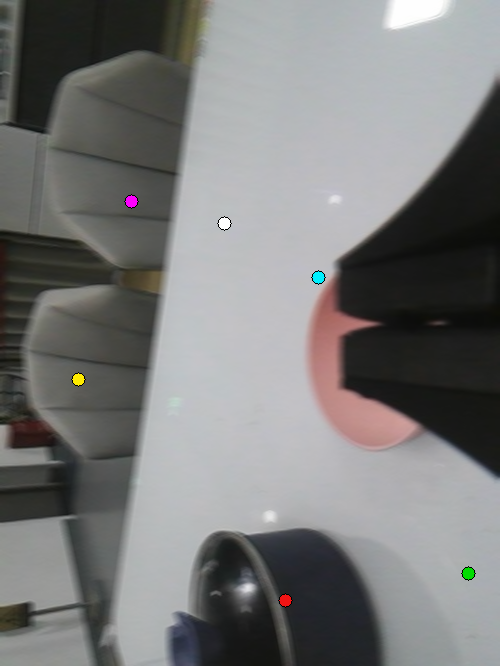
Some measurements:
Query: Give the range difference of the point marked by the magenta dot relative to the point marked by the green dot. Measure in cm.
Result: 86.7
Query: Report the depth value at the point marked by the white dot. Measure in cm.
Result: 71.0
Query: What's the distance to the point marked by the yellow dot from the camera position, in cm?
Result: 132.2
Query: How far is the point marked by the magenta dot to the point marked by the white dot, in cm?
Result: 57.5
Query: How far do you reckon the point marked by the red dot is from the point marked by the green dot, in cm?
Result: 13.1
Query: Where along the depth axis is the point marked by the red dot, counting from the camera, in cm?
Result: 38.4
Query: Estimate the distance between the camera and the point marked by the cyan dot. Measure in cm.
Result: 51.1
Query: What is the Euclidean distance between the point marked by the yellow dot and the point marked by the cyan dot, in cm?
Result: 96.7
